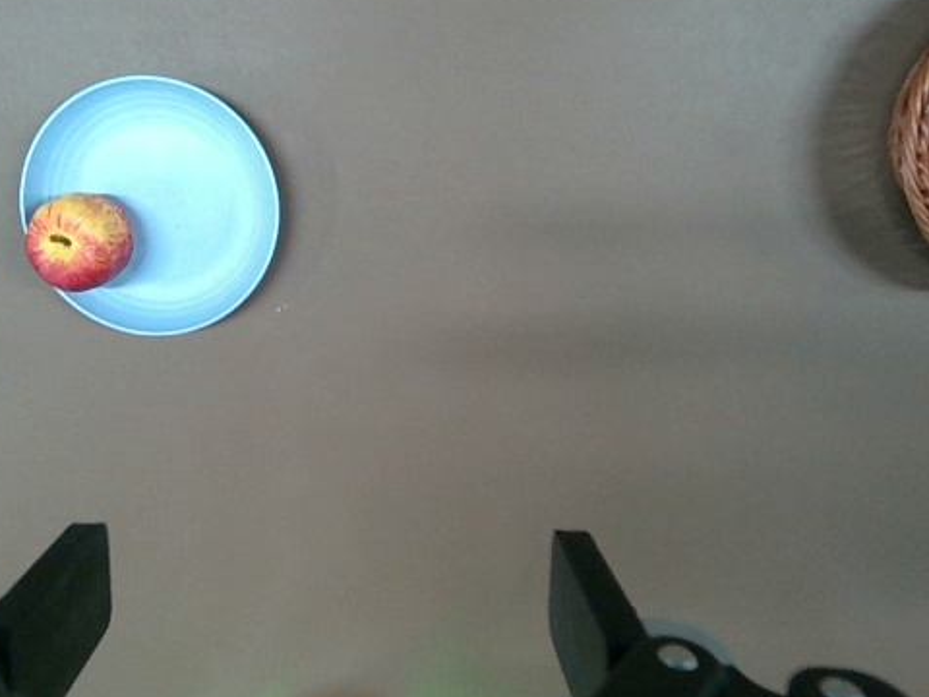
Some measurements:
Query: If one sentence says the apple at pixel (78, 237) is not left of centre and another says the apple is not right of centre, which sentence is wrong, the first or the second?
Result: The first
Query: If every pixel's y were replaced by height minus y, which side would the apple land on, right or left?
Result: Left
